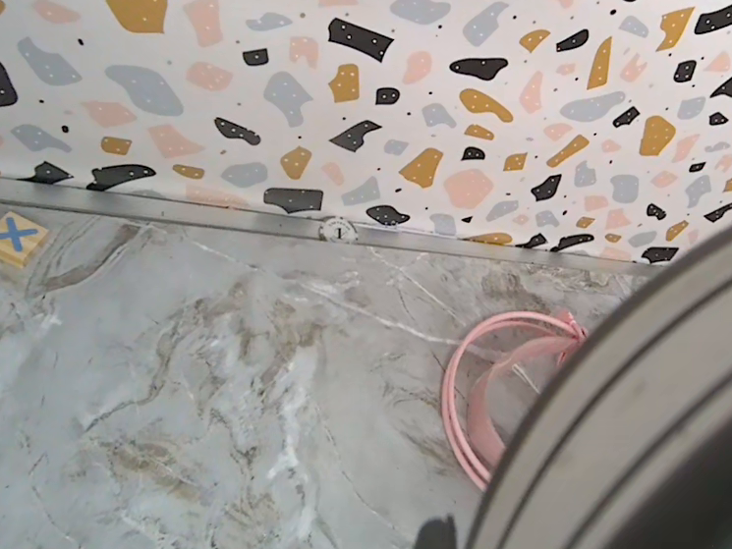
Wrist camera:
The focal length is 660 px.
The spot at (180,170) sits 62.0 cm from the camera.
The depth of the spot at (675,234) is 81.6 cm.
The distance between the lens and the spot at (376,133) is 60.7 cm.
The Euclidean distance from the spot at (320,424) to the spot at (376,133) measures 23.9 cm.
